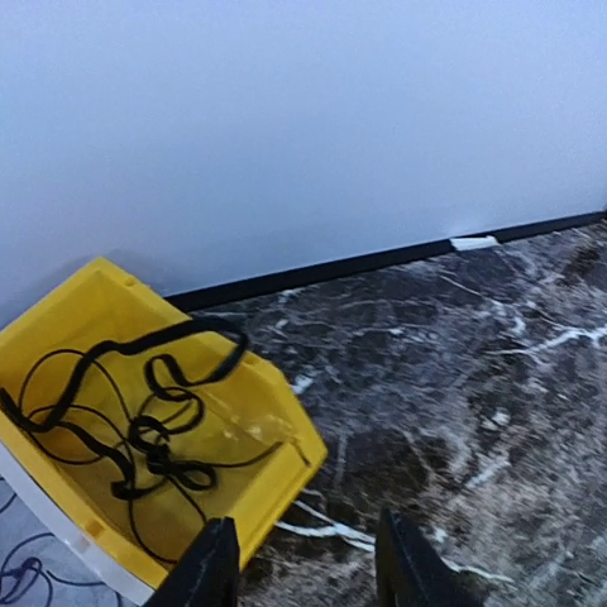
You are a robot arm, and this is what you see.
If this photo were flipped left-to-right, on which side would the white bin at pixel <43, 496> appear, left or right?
Right
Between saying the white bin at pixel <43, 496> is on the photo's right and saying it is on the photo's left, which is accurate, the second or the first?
The second
